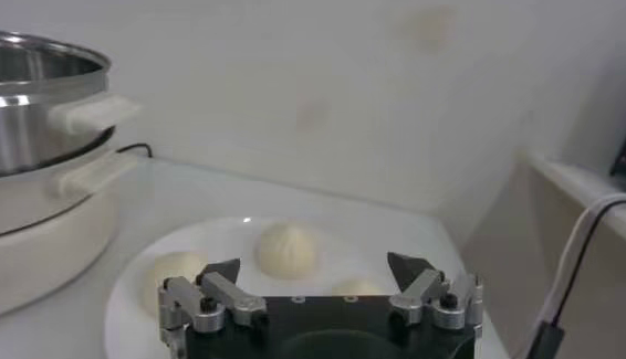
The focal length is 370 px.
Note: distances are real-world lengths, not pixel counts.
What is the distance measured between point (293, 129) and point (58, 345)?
1.476 feet

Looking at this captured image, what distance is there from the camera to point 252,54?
60.1cm

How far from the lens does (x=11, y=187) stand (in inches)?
11.57

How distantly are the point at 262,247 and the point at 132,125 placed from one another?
0.367 m

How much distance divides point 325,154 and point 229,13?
0.284m

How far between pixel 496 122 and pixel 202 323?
2.071 ft

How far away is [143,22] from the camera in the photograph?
591 mm

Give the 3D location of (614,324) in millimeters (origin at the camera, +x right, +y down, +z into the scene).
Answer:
(622, 299, 771)

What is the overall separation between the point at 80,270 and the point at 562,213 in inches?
30.79

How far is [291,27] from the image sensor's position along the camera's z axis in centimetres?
58.4

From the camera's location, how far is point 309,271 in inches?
18.95

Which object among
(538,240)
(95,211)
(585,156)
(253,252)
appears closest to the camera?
(95,211)

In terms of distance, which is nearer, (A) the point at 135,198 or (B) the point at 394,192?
(A) the point at 135,198

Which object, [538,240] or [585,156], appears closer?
[585,156]

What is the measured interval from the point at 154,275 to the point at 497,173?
1.943 feet

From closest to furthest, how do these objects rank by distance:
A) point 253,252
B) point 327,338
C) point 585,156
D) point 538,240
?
point 327,338, point 253,252, point 585,156, point 538,240

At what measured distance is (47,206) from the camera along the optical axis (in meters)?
0.328

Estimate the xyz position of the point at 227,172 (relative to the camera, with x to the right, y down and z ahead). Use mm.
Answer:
(-164, -13, 691)

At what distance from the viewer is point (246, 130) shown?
65.1 centimetres

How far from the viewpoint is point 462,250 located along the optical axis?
737mm

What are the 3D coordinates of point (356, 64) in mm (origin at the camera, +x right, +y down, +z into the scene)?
(71, -190, 604)

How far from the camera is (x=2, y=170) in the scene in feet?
0.935
